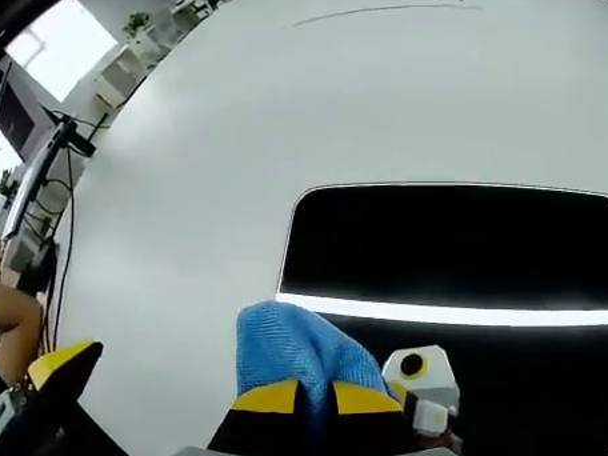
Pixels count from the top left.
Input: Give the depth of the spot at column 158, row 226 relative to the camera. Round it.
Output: 24 cm.
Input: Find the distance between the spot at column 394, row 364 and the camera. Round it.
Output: 11 cm.
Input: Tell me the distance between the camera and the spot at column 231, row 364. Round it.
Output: 15 cm.
